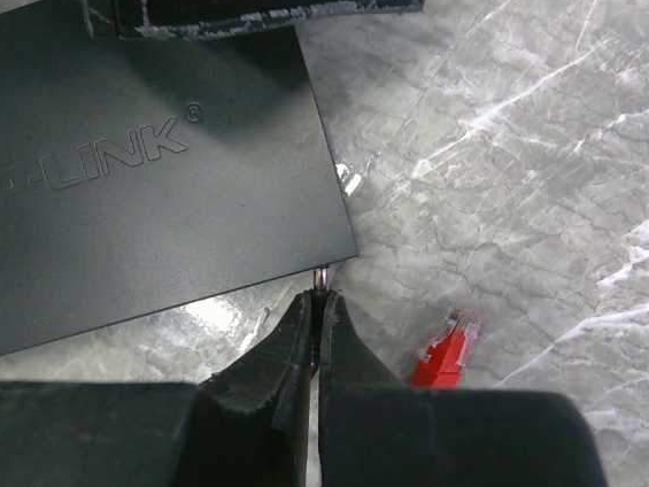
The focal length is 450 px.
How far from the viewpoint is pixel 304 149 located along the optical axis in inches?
5.77

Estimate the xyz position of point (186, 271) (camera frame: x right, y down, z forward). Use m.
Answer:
(-0.045, 0.009, 0.148)

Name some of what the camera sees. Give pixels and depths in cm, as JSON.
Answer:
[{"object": "black TP-LINK switch", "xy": [132, 172], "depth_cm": 14.3}, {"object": "red network plug", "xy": [448, 347], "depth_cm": 14.1}]

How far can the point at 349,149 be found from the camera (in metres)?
0.156

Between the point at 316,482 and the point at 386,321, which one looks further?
the point at 386,321

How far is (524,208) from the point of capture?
15.2 cm

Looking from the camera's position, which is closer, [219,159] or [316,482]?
[316,482]

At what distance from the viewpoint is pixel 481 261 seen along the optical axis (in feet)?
0.504

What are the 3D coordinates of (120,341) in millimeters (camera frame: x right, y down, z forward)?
(-74, 36, 165)

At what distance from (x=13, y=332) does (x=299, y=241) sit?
3.83 inches

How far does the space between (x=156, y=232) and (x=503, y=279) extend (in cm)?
11.7

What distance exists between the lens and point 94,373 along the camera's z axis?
166mm

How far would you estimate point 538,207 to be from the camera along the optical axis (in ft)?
0.497

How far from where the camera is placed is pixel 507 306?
153 mm

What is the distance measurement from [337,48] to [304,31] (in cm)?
1.3

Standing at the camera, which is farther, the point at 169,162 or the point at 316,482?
the point at 169,162

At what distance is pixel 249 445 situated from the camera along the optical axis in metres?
0.049

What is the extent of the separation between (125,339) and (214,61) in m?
0.102
